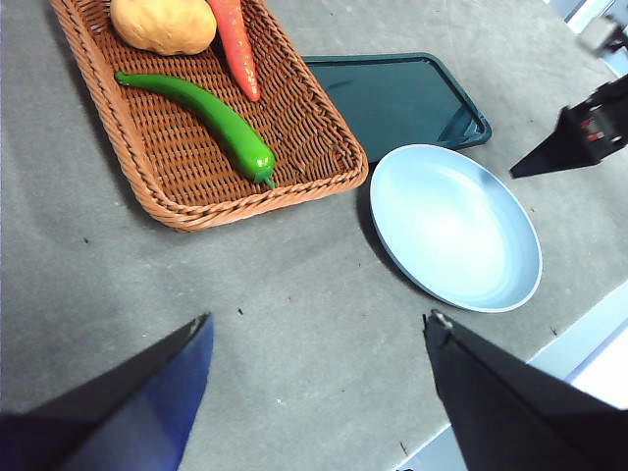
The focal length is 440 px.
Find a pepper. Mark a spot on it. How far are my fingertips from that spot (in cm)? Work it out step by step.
Where the fingertips would meet: at (321, 326), depth ≈ 13.3 cm
Pepper: at (201, 110), depth ≈ 38.6 cm
Ahead = object depth − fingertip depth = 38.6 − 13.3 = 25.3 cm
Right of the fingertips ≈ -10.4 cm
Down from the fingertips ≈ -13.6 cm
Straight-line distance = √(ahead² + right² + down²) = √(25.3² + (-10.4)² + (-13.6)²) = 30.5 cm
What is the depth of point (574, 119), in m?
0.431
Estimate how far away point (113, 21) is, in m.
0.396
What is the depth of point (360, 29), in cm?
61.4
